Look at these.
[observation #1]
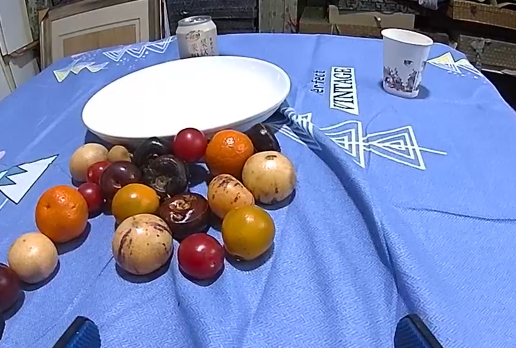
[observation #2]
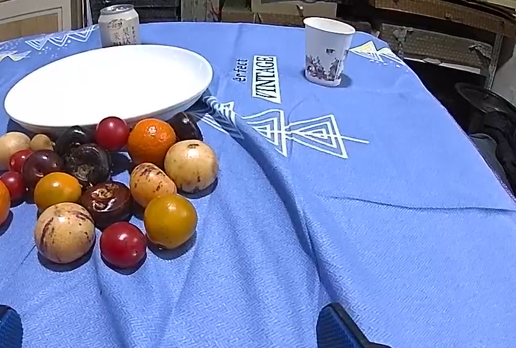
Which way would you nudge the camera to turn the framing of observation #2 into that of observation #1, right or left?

Left

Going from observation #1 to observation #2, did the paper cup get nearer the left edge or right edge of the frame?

Left edge

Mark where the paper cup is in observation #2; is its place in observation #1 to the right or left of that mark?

Right

